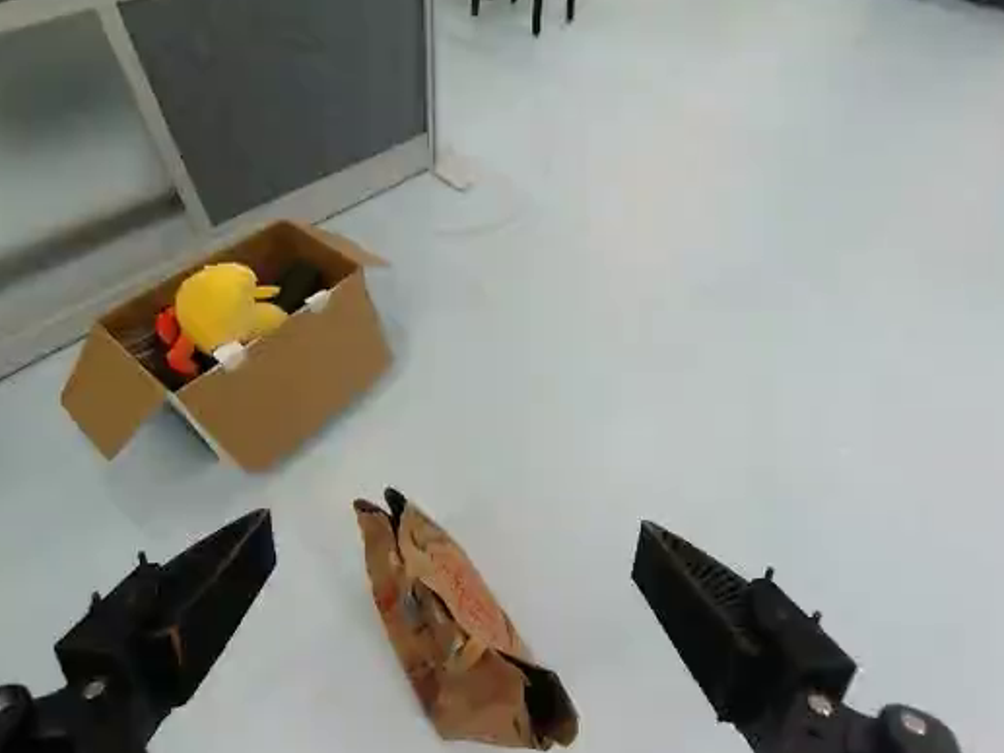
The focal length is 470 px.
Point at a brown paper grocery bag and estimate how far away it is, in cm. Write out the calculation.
Location: (476, 678)
Opposite edges: (357, 516), (530, 748)
Span in the image = sqrt((530 - 357)^2 + (748 - 516)^2) = 289 px
Actual span ≈ 33.2 cm
Depth = focal length * actual span / span in the image = 470 * 33.2 / 289 = 54.0 cm
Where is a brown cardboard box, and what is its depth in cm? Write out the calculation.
Location: (255, 406)
Opposite edges: (91, 441), (368, 292)
Span in the image = sqrt((368 - 91)^2 + (441 - 292)^2) = 315 px
Actual span ≈ 57.9 cm
Depth = focal length * actual span / span in the image = 470 * 57.9 / 315 = 86.4 cm
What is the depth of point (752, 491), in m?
1.00
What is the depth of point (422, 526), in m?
0.68
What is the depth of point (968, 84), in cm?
235.1
